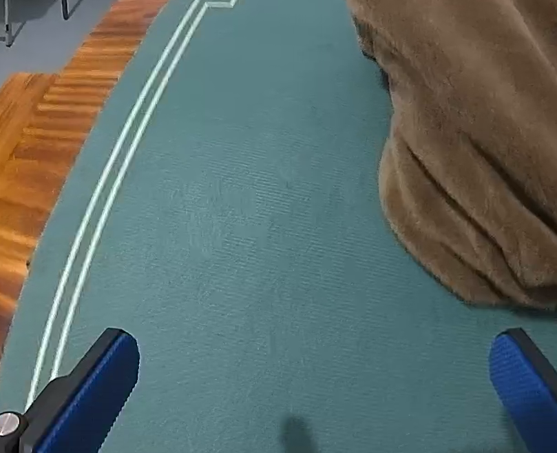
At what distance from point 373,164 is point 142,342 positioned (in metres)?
0.17

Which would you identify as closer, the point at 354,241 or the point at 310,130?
the point at 354,241

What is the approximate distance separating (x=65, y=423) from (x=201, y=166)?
0.20 metres

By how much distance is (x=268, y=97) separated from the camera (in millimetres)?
283

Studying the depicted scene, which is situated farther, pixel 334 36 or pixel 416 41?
pixel 334 36

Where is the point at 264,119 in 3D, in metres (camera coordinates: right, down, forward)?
(-0.010, -0.070, 0.274)

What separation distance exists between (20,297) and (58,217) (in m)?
0.06

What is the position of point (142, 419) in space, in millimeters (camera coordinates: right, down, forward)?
(-68, 95, 187)

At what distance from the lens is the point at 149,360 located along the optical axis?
0.660 ft

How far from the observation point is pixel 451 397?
187mm

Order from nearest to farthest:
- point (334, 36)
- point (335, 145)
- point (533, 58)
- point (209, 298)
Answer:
1. point (533, 58)
2. point (209, 298)
3. point (335, 145)
4. point (334, 36)

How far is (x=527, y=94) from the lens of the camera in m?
0.16

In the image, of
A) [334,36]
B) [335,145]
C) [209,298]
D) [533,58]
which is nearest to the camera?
[533,58]

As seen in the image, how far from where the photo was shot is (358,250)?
0.23 meters

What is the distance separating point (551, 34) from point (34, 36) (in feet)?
6.47

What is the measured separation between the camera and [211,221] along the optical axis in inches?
9.39

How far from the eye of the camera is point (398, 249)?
0.23 meters

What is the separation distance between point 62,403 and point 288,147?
21.3cm

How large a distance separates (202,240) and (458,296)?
0.14m

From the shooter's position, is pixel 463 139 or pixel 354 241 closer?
pixel 463 139

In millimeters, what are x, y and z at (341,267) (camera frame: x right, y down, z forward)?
(34, 22, 224)

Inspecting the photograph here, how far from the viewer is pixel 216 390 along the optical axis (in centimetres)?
19.4

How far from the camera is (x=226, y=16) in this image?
1.093ft
